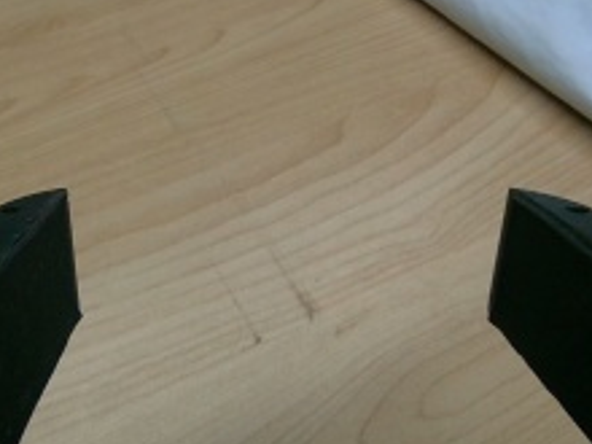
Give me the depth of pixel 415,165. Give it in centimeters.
25.6 cm
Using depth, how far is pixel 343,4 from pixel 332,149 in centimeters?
12.3 cm
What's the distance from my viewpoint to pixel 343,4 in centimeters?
34.0 cm
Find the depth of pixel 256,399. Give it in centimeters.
18.7 cm
